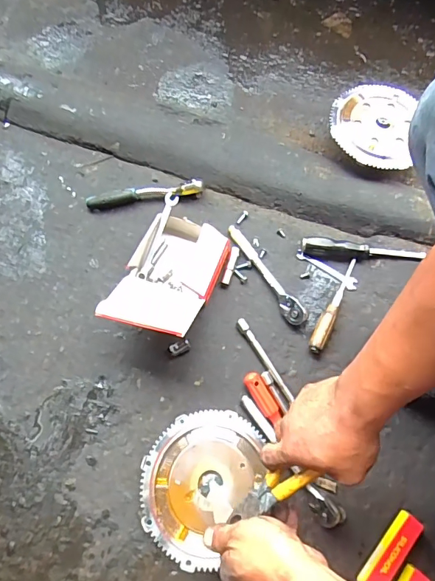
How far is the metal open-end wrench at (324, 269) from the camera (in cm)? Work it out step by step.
Edge pixels: (297, 250), (356, 287)
True size parallel to the image plane ≈ 11.7 cm
Size in pixels = √((356 - 297)² + (287 - 250)²) = 70 px
Focal length ≈ 420 px
Distance = focal length × true size / size in pixels = 420 × 11.7 / 70 = 70.2 cm
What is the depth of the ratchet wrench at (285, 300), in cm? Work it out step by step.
Edge pixels: (228, 232), (304, 325)
True size parallel to the image plane ≈ 19.7 cm
Size in pixels = √((304 - 228)² + (325 - 232)²) = 120 px
Distance = focal length × true size / size in pixels = 420 × 19.7 / 120 = 69.0 cm
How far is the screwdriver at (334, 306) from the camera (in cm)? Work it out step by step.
Edge pixels: (353, 258), (313, 353)
True size parallel to the image plane ≈ 16.5 cm
Size in pixels = √((353 - 313)² + (353 - 258)²) = 103 px
Distance = focal length × true size / size in pixels = 420 × 16.5 / 103 = 67.3 cm
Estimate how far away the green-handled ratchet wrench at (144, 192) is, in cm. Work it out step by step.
Edge pixels: (85, 203), (203, 186)
True size parallel to the image plane ≈ 21.0 cm
Size in pixels = √((203 - 85)² + (203 - 186)²) = 119 px
Distance = focal length × true size / size in pixels = 420 × 21.0 / 119 = 74.1 cm
